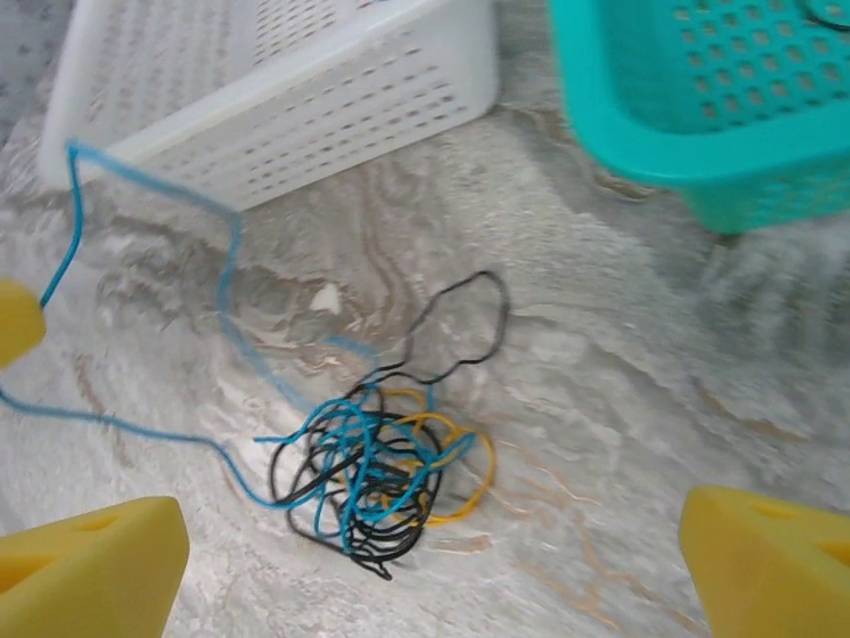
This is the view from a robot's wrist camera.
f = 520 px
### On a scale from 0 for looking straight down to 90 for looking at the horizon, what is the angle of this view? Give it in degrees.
33 deg.

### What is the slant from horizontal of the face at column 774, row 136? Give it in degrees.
2 deg.

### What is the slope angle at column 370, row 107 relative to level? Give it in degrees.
73 deg.

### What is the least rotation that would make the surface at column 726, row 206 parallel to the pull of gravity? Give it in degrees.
14 deg.

